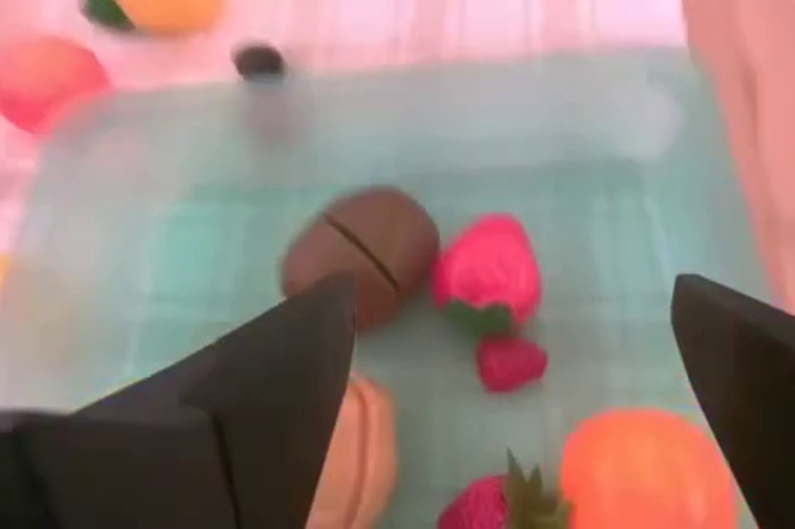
If someone pokes the right side of the strawberry at (485, 271) from the camera's perspective, does it slide closer or farther with respect to the orange pumpkin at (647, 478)? Farther
Which side of the photo, top or bottom, should a crop start from so that the orange pumpkin disappears before the strawberry at (485, 271)? Bottom
If a pan meant to centre the orange pumpkin went the wrong way, which edge of the view would the orange pumpkin drift toward, right or left? Right
Which of the strawberry at (485, 271) or the orange pumpkin sits with a smaller gap to the image's upper border? The strawberry
